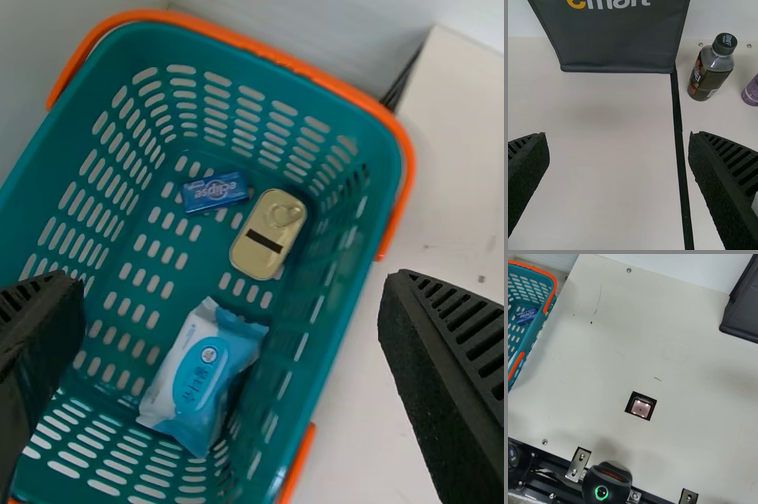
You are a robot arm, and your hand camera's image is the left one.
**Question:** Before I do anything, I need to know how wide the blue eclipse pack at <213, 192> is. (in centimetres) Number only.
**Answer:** 3.8

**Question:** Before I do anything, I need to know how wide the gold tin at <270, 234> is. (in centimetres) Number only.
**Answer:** 5.7

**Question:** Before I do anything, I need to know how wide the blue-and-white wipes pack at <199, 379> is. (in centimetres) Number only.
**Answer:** 7.2

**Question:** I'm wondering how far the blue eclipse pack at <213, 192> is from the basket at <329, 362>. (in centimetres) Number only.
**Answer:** 26.7

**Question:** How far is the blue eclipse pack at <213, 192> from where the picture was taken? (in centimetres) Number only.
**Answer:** 48.2

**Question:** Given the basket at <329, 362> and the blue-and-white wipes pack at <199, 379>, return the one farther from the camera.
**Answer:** blue-and-white wipes pack

